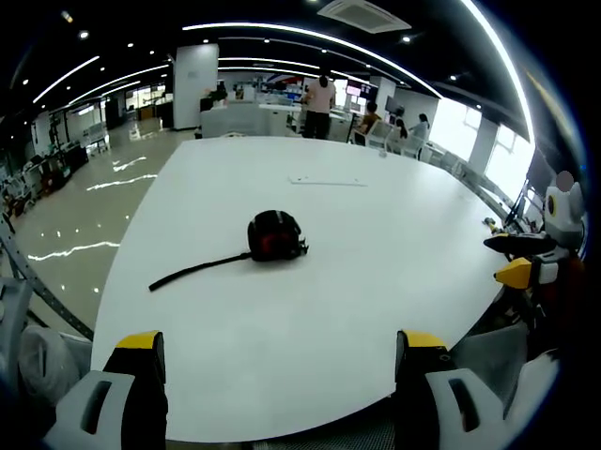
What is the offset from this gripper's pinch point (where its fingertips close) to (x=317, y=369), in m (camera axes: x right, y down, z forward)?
(0.035, 0.115, 0.101)

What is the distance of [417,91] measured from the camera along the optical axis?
4322 mm

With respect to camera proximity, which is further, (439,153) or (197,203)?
(439,153)

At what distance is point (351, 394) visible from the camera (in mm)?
191

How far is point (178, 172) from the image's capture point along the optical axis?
584 mm

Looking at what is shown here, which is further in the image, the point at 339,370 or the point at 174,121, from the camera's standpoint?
the point at 174,121

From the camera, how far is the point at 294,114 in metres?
3.167

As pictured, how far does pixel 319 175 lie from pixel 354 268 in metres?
0.408

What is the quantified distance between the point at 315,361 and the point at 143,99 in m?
7.100

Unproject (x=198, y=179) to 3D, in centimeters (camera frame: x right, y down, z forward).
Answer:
(-27.6, -17.7, 55.2)

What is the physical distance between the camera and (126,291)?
250 millimetres

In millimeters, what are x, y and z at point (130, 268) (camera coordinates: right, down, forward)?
(-298, 59, 285)

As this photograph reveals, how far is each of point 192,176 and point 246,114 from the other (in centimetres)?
70.2

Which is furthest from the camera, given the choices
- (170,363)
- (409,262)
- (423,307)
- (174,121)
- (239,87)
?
(239,87)

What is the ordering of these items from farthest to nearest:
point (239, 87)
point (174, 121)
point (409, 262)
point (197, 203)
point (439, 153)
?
point (239, 87), point (174, 121), point (439, 153), point (197, 203), point (409, 262)

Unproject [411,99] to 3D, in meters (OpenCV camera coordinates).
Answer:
(4.221, -4.711, 4.614)

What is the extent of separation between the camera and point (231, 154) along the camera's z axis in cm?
74.2

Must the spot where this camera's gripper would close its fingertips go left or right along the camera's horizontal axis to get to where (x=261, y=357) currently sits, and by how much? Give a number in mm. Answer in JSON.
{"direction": "left", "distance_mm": 39}

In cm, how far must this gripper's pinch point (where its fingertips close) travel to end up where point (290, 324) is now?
16.4

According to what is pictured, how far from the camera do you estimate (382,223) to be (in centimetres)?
49.0

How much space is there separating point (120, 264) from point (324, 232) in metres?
0.436

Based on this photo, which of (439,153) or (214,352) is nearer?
(214,352)

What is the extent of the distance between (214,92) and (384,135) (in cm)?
308.4

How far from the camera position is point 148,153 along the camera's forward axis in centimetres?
299.9

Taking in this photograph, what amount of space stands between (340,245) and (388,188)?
0.443 meters

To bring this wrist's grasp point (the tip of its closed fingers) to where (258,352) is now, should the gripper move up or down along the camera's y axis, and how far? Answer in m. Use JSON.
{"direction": "down", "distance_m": 0.093}

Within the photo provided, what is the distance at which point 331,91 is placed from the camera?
2.408 m
